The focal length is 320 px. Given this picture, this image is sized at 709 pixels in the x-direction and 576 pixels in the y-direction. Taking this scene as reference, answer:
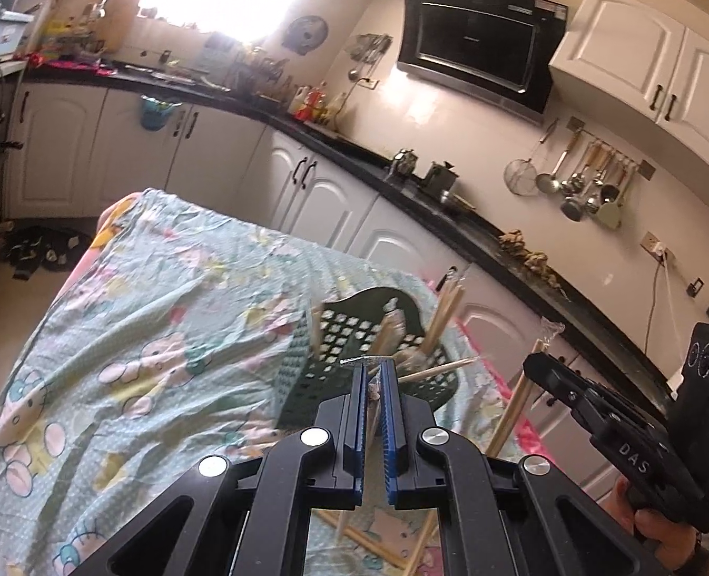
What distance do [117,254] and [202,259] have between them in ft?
0.48

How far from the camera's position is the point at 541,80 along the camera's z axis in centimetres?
97.8

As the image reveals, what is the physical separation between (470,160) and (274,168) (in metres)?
0.92

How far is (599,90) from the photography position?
73.7 centimetres

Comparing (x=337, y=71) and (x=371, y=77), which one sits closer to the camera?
(x=371, y=77)

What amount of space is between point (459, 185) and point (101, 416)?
1.53 m

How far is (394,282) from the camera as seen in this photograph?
79.3 centimetres

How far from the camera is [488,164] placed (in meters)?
1.33

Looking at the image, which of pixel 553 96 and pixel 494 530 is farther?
pixel 553 96

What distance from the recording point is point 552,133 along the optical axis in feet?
3.66

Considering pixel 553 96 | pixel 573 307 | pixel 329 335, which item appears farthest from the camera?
pixel 553 96

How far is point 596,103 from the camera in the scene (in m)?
0.83

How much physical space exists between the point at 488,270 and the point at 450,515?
84.2 centimetres

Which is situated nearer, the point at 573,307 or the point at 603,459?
the point at 603,459

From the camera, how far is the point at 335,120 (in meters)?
1.85

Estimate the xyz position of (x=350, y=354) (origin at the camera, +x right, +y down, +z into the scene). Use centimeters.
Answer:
(-0.5, 6.9, 33.5)

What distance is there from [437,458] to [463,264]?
2.831ft

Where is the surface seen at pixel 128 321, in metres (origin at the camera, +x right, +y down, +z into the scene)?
(-0.264, 0.036, 0.311)

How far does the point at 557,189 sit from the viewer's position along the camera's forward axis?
1.12 meters

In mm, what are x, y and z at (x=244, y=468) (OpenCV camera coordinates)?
(-27, 44, 67)

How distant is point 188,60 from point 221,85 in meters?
0.28

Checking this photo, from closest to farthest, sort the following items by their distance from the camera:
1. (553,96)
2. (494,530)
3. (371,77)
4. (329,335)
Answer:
(494,530) < (329,335) < (553,96) < (371,77)

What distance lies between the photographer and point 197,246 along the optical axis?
0.51m
